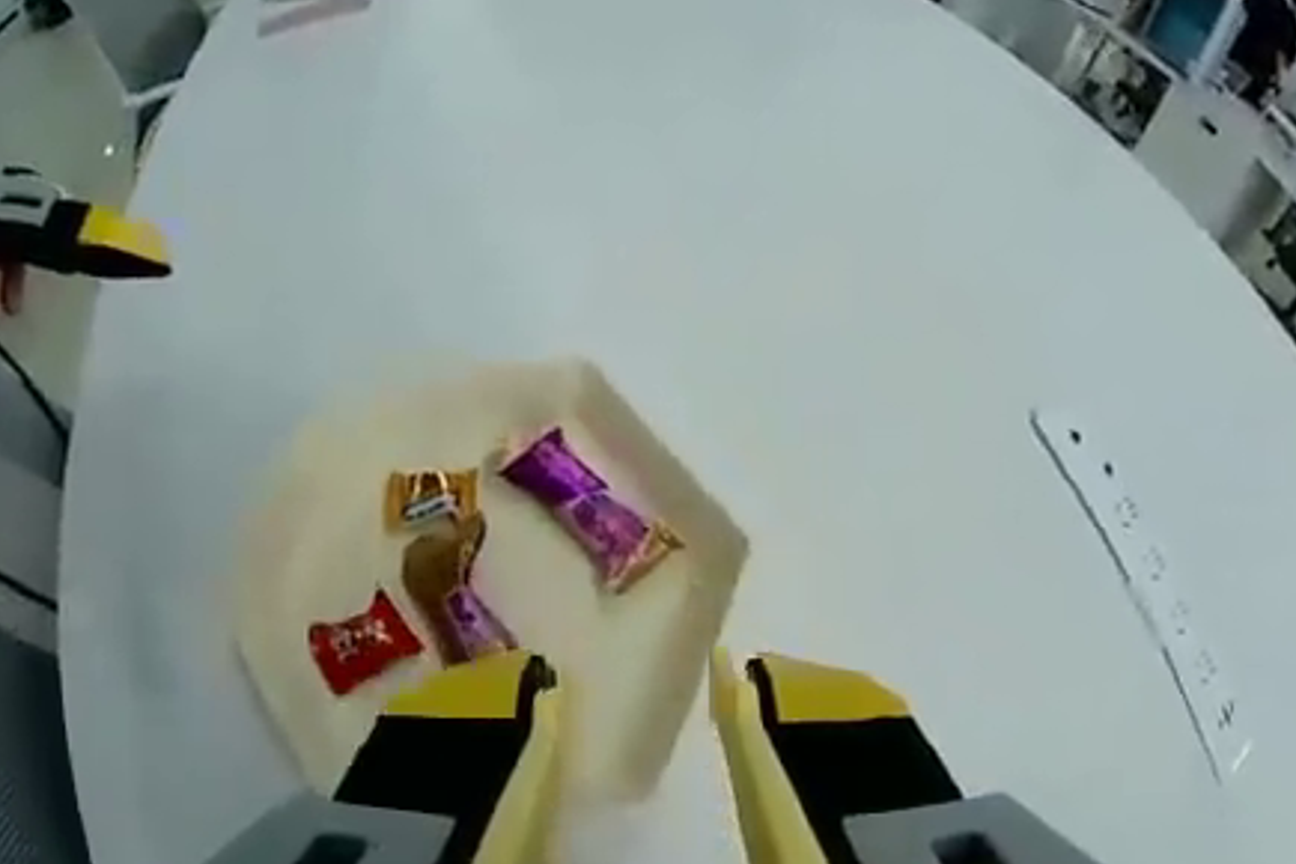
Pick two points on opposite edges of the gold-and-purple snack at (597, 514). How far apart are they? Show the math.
Physical size: about 7.8 cm
Endpoints: (529, 442), (650, 570)
Size in pixels = sqrt((650 - 529)^2 + (570 - 442)^2) = 176 px
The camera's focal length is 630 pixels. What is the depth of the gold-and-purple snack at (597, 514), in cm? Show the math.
Depth = focal length * physical size / size in pixels = 630 * 7.8 / 176 = 27.9 cm
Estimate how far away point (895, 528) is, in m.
0.298
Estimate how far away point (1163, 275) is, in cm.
50.2
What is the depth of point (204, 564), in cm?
23.5
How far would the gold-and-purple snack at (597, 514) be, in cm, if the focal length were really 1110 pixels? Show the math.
Depth = focal length * physical size / size in pixels = 1110 * 7.8 / 176 = 49.2 cm
